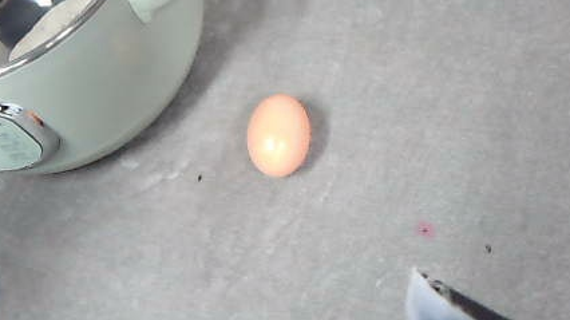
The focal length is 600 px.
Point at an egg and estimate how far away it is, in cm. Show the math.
Location: (280, 127)
Edge pixels: (279, 94), (279, 176)
Size in pixels = 176 − 94 = 82 px
Actual size ≈ 5.5 cm
Distance = focal length × actual size / size in pixels = 600 × 5.5 / 82 = 40.2 cm
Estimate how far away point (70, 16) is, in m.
0.512
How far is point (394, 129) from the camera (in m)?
0.408
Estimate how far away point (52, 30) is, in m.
0.514
